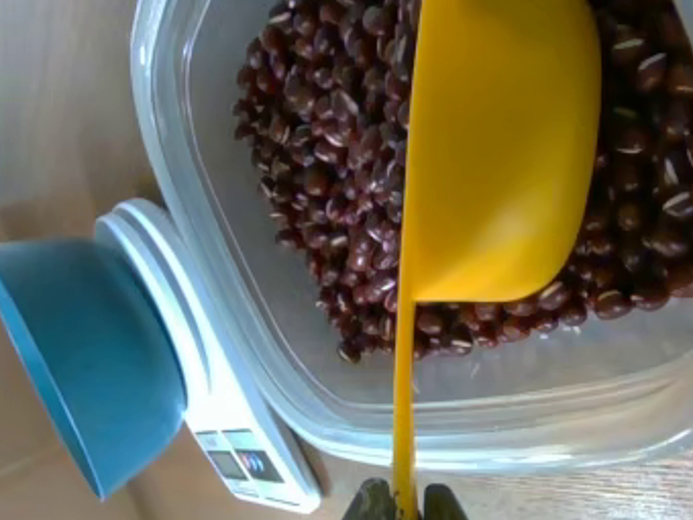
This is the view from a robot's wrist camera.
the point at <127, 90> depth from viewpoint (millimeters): 424
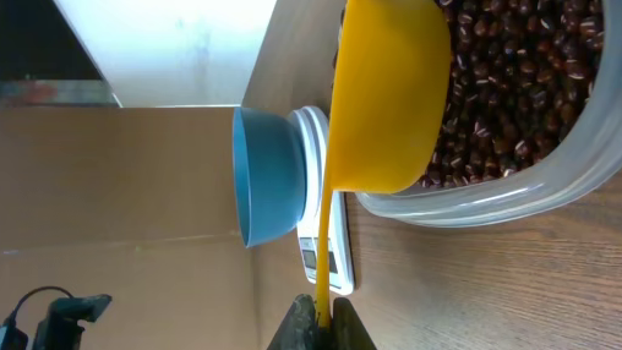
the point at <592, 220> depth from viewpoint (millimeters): 160
